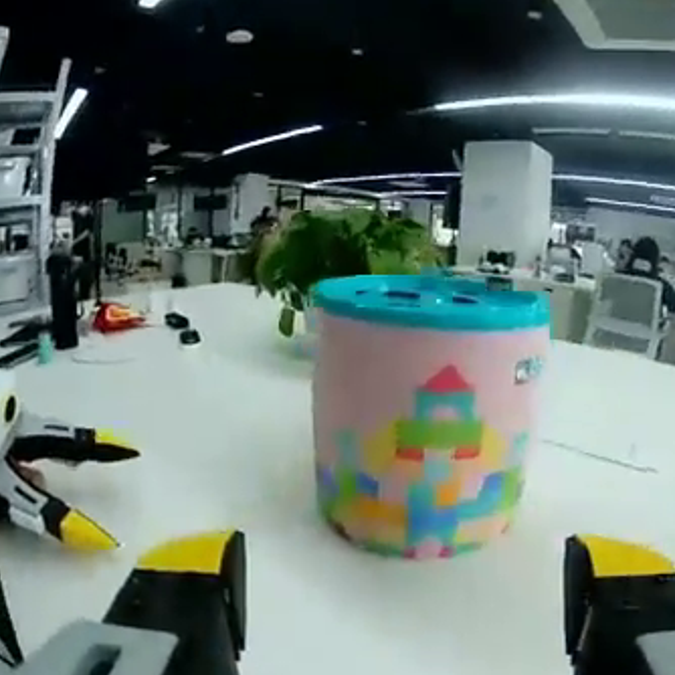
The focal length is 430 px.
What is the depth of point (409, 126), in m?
4.989
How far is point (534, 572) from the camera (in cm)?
28.8
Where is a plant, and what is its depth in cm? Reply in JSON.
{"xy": [336, 249], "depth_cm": 69.9}
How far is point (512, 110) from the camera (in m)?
4.309
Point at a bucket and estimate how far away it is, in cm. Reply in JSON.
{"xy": [427, 411], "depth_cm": 27.2}
